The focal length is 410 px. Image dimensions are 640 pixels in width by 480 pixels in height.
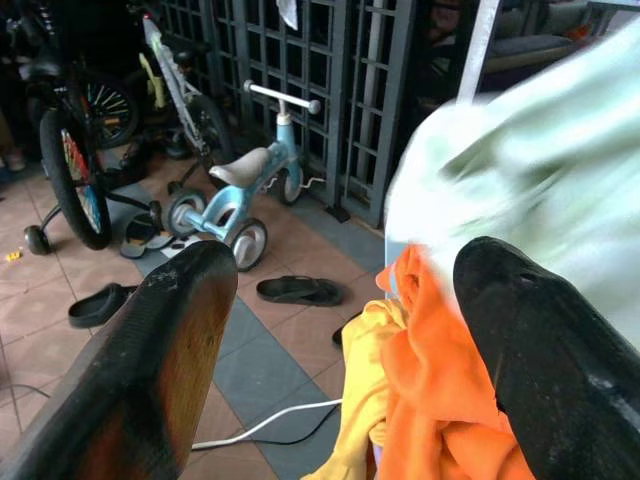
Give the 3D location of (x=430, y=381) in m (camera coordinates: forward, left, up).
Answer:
(0.181, -0.047, -0.063)

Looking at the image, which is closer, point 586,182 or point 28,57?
point 586,182

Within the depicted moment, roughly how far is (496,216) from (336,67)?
42.12 inches

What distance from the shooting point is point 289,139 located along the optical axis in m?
1.22

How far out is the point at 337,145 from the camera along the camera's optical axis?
1.20m

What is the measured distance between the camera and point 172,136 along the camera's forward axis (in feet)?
5.06

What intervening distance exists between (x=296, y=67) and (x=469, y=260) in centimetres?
129.1

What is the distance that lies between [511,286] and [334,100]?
3.765ft

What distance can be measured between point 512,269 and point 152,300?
2.66 inches

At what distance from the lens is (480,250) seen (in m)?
0.09

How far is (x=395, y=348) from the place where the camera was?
21.3cm

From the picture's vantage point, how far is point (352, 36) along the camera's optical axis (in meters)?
1.07

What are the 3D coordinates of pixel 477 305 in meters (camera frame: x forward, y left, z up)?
(0.092, -0.035, -0.015)

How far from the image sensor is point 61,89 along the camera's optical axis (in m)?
1.18

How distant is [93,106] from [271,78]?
0.69 metres

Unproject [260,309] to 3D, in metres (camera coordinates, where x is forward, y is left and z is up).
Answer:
(1.030, 0.162, -0.174)

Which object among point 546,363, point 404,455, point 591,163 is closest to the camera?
point 546,363

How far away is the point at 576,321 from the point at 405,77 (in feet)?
3.42

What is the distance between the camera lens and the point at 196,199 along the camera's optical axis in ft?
3.88

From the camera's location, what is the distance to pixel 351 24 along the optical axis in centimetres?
105.1

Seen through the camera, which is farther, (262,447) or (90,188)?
(90,188)

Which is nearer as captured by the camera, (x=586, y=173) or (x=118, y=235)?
(x=586, y=173)

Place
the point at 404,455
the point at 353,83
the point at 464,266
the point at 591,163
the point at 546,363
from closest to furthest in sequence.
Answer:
the point at 546,363
the point at 464,266
the point at 591,163
the point at 404,455
the point at 353,83
